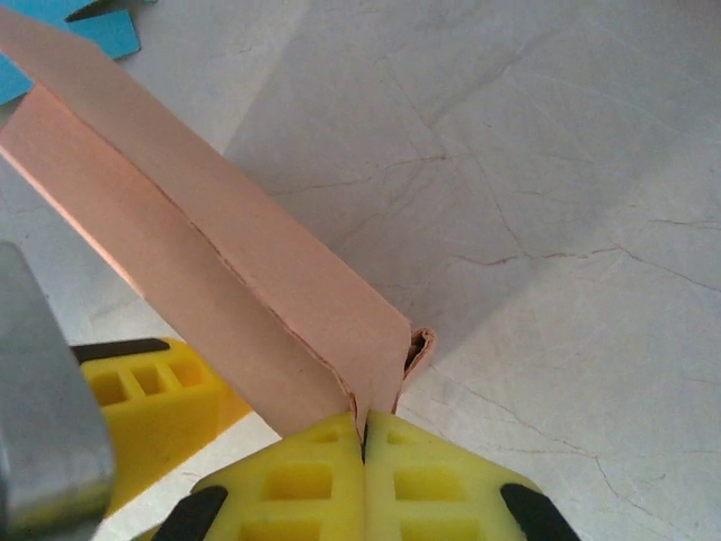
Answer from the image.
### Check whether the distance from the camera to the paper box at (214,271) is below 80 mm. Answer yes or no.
no

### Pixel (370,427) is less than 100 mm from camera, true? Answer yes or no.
yes

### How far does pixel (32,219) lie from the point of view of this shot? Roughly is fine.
~295 mm

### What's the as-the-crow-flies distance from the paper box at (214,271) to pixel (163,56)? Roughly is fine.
~202 mm

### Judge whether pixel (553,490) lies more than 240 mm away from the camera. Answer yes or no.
no

